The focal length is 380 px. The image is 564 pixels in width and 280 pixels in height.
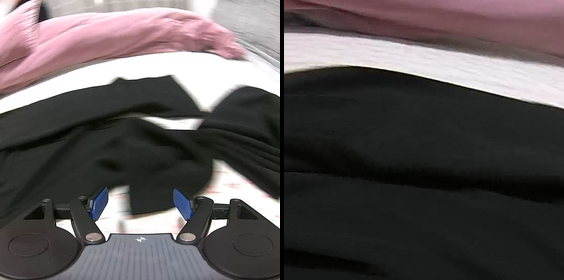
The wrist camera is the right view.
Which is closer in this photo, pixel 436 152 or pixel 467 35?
pixel 436 152

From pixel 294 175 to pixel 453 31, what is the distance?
484 mm

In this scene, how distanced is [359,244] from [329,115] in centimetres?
18.5

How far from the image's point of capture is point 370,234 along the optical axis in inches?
9.65

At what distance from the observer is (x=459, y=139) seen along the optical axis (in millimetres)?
360

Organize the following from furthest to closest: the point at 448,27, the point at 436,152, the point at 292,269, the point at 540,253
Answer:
the point at 448,27
the point at 436,152
the point at 540,253
the point at 292,269

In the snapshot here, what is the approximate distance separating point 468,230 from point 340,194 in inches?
3.85

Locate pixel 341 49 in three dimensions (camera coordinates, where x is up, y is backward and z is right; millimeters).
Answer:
(147, -589, -132)

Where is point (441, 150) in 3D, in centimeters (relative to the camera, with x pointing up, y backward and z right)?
(-0.9, -33.6, 1.5)

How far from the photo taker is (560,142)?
0.406 meters

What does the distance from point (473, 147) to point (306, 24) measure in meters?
0.501

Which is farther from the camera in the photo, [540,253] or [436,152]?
[436,152]

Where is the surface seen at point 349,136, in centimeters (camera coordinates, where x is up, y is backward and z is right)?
(0.4, -33.9, -6.6)

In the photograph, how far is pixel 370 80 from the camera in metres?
0.459

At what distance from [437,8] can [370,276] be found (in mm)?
542

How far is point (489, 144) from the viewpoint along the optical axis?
1.191ft

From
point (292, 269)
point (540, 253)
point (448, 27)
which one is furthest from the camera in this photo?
point (448, 27)

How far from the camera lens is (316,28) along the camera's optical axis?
0.684 metres

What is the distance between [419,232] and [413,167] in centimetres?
6.8

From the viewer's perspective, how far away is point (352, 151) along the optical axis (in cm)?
31.3

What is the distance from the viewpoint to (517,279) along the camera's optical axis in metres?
0.233

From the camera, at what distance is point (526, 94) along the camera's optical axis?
0.549 m

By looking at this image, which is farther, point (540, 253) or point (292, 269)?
point (540, 253)
